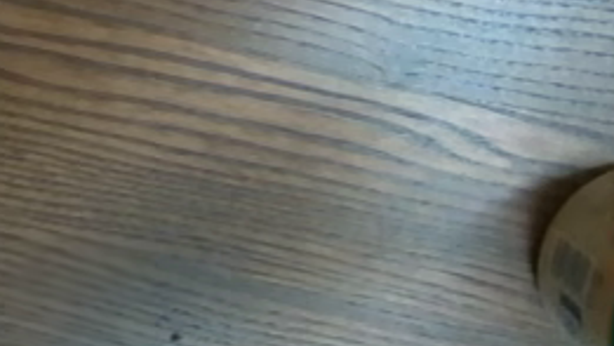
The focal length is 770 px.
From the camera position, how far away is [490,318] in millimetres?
259

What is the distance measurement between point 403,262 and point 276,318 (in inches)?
1.84

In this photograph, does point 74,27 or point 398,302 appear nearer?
point 74,27

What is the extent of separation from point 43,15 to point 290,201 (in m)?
0.096

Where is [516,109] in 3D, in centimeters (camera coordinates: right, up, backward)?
(6.7, 2.0, -24.7)

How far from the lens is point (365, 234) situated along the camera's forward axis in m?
0.252

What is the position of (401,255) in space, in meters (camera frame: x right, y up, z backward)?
(0.031, -0.027, -0.254)

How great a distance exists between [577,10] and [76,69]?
0.158 m

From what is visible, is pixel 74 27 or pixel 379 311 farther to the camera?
pixel 379 311

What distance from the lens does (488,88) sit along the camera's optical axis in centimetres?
24.5

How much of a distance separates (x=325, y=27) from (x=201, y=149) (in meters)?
0.055

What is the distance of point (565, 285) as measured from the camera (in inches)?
8.89

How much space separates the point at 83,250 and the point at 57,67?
5.9 cm

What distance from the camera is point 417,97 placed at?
245mm

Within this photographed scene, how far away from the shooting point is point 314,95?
0.243 m

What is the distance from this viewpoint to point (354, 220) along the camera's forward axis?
251 mm

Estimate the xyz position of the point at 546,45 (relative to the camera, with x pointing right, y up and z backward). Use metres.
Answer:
(0.076, 0.040, -0.243)

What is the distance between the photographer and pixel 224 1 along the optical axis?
0.237m

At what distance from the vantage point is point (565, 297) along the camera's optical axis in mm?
226
